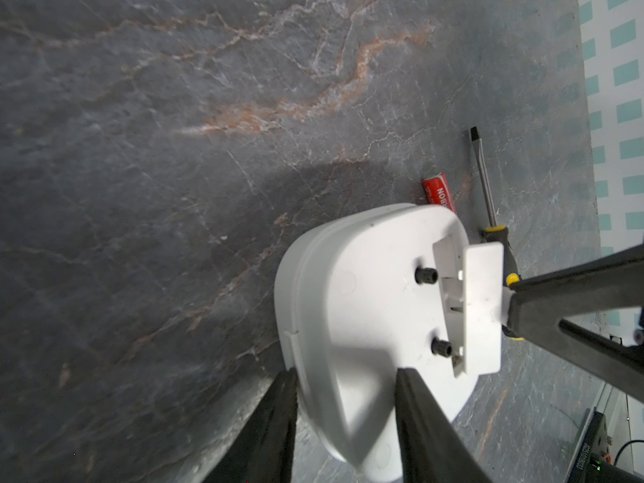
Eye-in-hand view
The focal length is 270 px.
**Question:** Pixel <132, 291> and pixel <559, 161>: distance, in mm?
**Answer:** 442

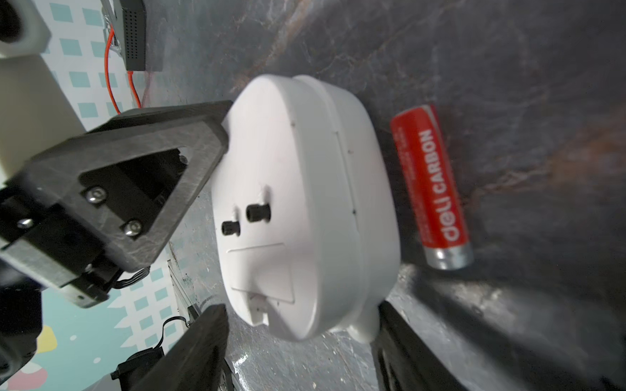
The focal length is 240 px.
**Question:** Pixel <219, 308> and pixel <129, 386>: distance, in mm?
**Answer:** 407

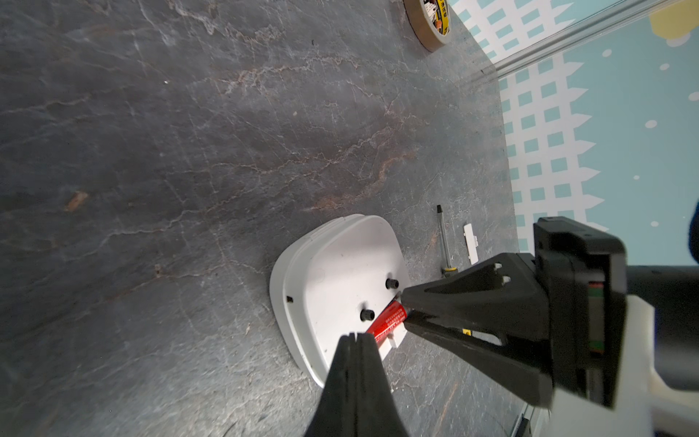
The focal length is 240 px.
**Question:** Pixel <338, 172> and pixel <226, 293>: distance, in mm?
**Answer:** 113

